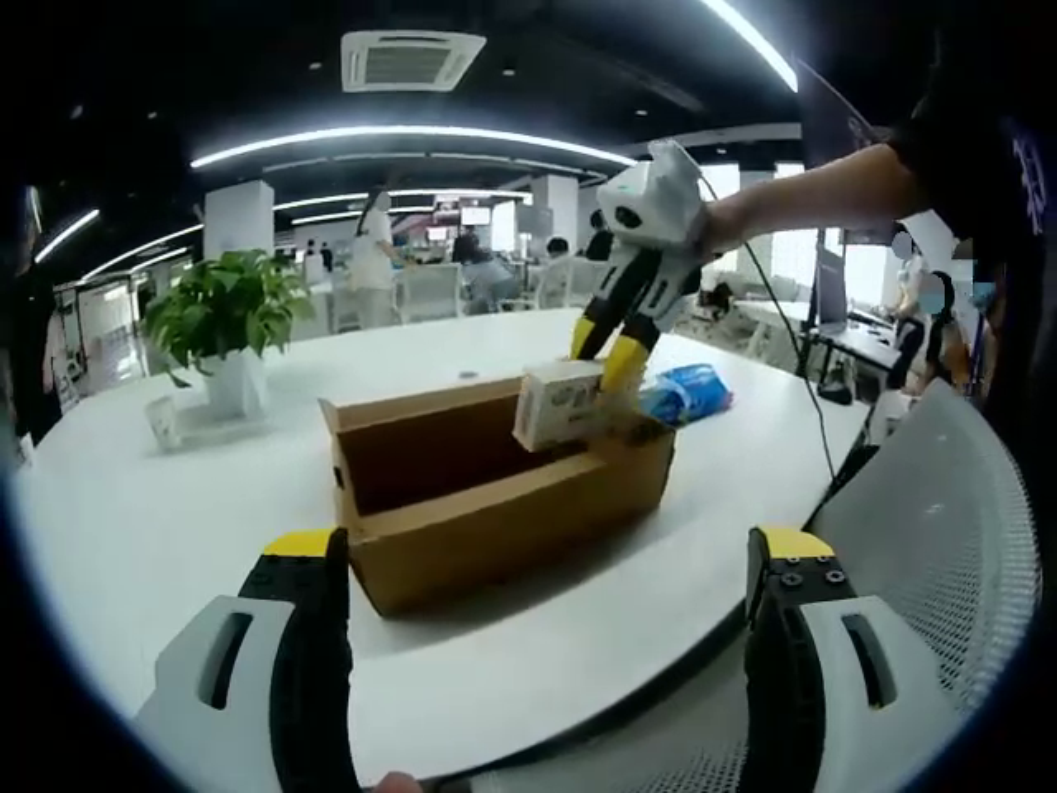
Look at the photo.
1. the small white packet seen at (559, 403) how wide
approx. 6.4 centimeters
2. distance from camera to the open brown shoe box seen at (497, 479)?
approx. 38.2 centimeters
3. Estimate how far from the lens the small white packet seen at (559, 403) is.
approx. 26.1 centimeters
